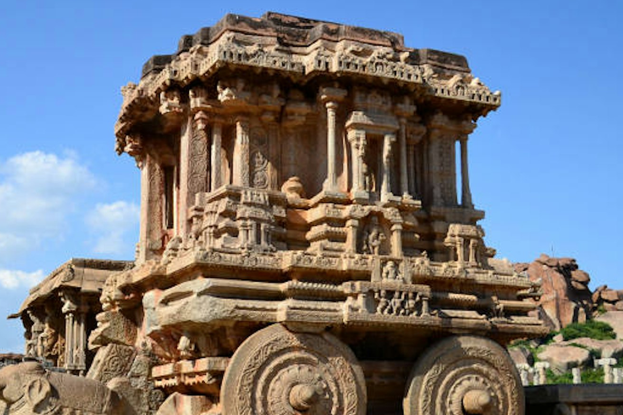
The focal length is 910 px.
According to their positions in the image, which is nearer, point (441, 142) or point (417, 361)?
point (417, 361)

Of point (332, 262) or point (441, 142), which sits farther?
point (441, 142)

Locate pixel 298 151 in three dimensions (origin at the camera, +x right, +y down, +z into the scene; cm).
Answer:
(-16, -71, 1168)

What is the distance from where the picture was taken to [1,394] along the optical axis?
925 cm

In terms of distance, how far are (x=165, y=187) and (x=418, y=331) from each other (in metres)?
4.80

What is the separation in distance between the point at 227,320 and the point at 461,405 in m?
2.92

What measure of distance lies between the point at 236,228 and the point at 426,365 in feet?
8.72

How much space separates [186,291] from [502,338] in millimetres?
4005

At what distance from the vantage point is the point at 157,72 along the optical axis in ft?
41.6

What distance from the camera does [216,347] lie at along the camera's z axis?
9660mm

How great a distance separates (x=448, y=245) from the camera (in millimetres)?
11849

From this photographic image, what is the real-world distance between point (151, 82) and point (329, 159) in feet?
9.20

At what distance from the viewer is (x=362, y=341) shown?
10.5 m

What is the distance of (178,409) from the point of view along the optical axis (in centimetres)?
1021

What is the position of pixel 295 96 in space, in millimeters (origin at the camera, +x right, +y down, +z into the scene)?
(-197, -1395, 11515)

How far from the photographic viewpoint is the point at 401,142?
11814 mm

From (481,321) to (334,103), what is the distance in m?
3.22

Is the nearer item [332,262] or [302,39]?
[332,262]

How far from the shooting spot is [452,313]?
34.6ft

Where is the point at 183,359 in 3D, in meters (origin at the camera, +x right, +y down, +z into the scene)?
(-1.44, 1.72, 10.23)

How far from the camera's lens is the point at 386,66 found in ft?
37.7
